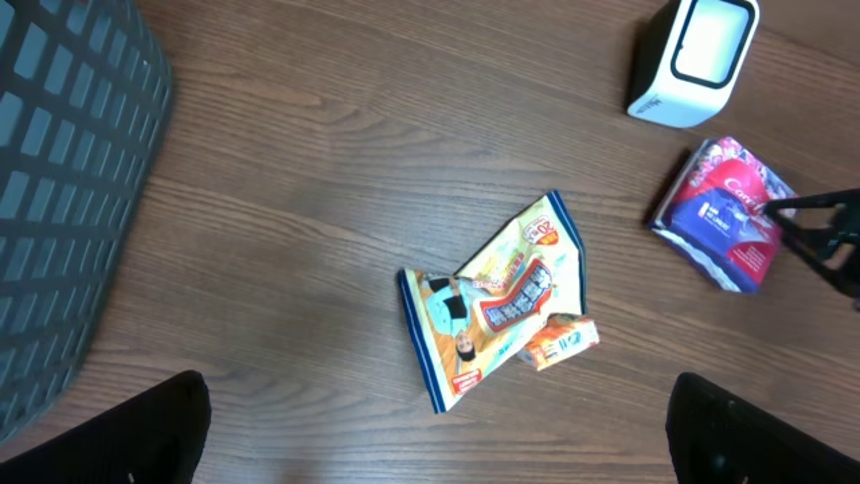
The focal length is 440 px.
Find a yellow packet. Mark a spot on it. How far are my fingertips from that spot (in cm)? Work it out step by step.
Where the fingertips would meet: at (428, 397), depth ≈ 9.5 cm
Yellow packet: at (479, 309), depth ≈ 42.0 cm
Forward = object depth − fingertip depth = 42.0 − 9.5 = 32.5 cm
Right of the fingertips ≈ 4.6 cm
Down from the fingertips ≈ 3.0 cm
Distance = √(forward² + right² + down²) = √(32.5² + 4.6² + 3.0²) = 33.0 cm
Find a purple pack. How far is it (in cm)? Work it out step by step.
Pixel: (712, 222)
Opposite edges: (679, 178), (777, 250)
Size in the image = √((777 − 679)² + (250 − 178)²) = 122 px
Physical size ≈ 12.4 cm
Depth = focal length × physical size / size in the image = 440 × 12.4 / 122 = 44.7 cm
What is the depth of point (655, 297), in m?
0.50
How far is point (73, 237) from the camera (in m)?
0.32
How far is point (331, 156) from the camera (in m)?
0.45
